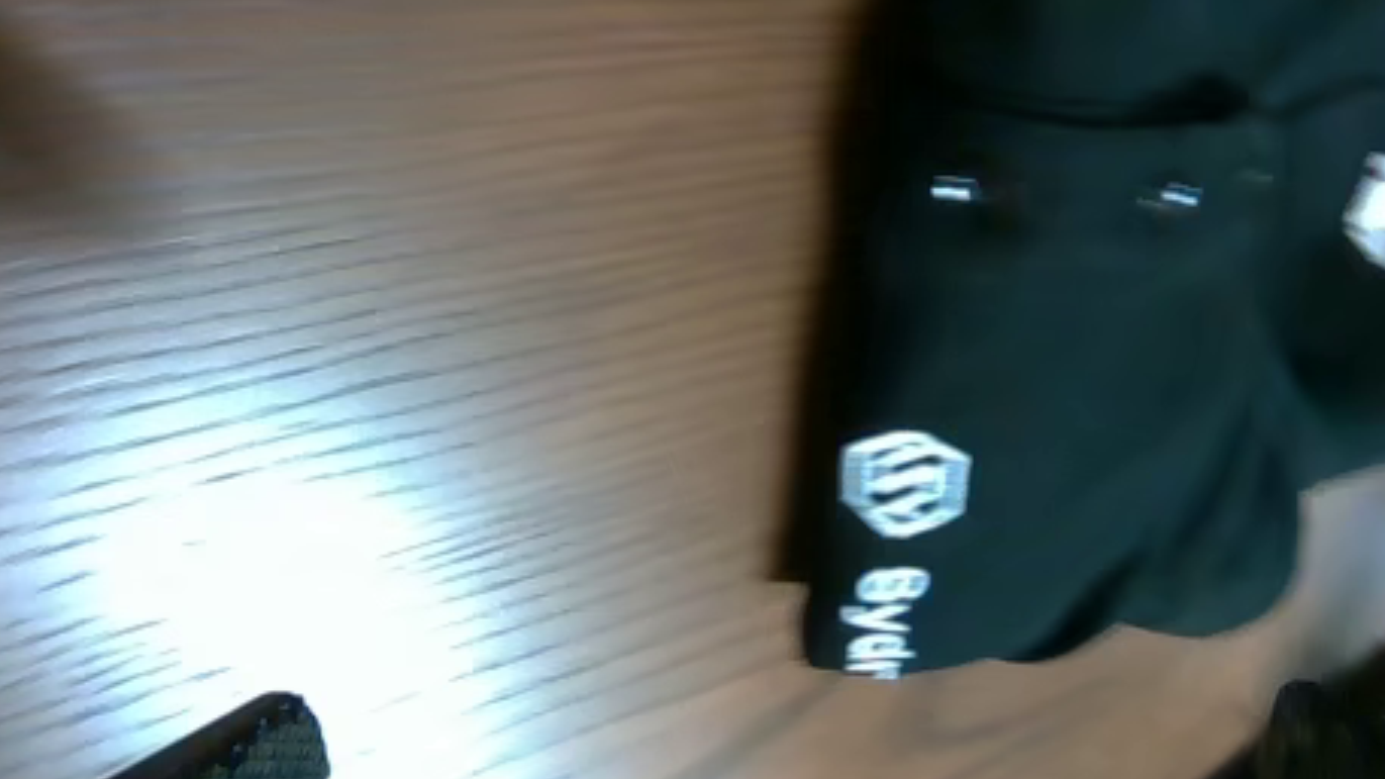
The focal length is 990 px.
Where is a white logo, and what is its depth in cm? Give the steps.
Pixel: (907, 474)
Edge pixels: (844, 484), (968, 484)
Apparent size = 968 - 844 = 124 px
Physical size ≈ 2.4 cm
Distance = focal length * physical size / apparent size = 990 * 2.4 / 124 = 19.2 cm
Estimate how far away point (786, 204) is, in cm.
18.5
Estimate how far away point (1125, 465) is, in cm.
21.0
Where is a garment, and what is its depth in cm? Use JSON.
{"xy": [1192, 25], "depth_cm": 17.7}
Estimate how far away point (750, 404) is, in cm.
19.9
